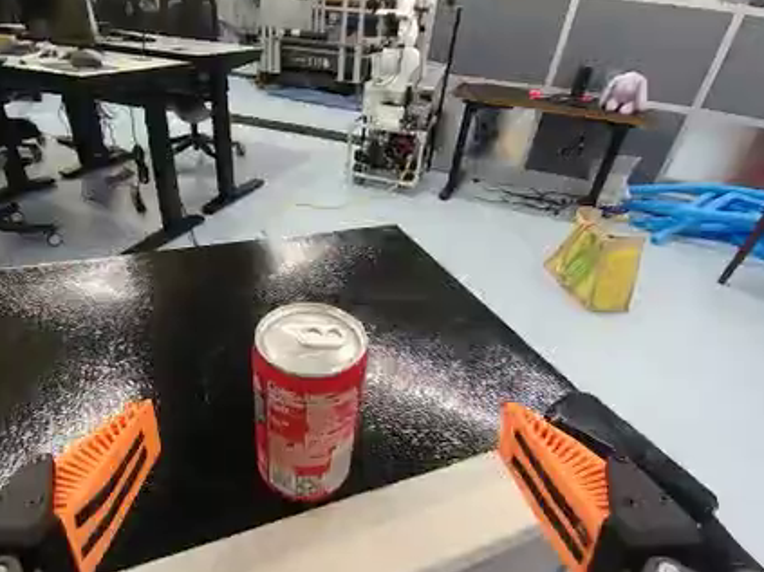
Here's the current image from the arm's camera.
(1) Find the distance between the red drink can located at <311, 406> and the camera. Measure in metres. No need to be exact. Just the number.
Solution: 0.20
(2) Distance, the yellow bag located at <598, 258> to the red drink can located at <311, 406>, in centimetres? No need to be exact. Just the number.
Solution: 208
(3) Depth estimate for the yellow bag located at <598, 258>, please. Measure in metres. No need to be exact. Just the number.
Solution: 1.88
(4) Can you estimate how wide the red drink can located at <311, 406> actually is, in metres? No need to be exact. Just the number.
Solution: 0.05
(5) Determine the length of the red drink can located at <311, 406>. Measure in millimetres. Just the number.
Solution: 114
